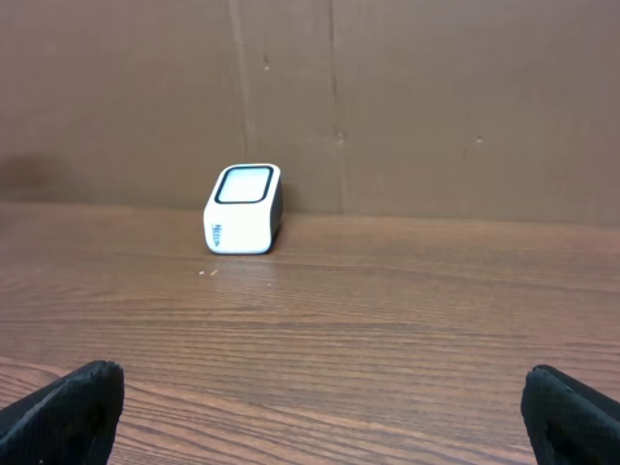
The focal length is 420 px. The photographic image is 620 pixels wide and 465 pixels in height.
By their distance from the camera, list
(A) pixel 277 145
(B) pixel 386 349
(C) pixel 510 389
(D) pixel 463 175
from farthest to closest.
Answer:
1. (A) pixel 277 145
2. (D) pixel 463 175
3. (B) pixel 386 349
4. (C) pixel 510 389

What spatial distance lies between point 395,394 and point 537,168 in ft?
1.286

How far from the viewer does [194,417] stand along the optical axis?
322 mm

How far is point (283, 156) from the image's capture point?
65.8 centimetres

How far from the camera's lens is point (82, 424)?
83mm

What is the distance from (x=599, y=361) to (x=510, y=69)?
356mm

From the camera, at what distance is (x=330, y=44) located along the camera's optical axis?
564 millimetres

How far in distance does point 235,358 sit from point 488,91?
17.51 inches

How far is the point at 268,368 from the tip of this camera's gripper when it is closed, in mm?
283

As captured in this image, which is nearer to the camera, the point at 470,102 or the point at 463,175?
the point at 470,102

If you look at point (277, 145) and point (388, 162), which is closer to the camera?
point (388, 162)

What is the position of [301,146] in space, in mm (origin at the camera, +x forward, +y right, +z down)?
(641, -12, -131)

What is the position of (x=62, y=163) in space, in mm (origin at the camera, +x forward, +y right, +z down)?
(812, -472, -132)

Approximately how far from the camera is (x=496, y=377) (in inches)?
13.00

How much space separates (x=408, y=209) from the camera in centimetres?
63.2

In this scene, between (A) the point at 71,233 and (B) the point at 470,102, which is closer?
(B) the point at 470,102

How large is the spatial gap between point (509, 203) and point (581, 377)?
1.019 feet

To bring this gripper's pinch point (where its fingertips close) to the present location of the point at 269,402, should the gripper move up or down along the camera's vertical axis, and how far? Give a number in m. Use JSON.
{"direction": "down", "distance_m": 0.099}

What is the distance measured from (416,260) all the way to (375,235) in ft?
0.283

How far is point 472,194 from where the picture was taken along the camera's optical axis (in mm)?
593

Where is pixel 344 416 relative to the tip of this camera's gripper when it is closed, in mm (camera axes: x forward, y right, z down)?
(215, 23, 102)

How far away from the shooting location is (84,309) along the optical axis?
474 mm

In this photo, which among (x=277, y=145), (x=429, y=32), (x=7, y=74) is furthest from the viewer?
(x=7, y=74)

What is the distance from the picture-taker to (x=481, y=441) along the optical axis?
0.920ft

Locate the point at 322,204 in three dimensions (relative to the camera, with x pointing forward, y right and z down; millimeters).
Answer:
(673, 21, -45)

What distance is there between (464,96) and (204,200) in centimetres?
45.3

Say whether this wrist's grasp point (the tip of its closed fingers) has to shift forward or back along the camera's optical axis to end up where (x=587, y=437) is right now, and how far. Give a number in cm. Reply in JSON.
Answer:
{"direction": "back", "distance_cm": 2.4}
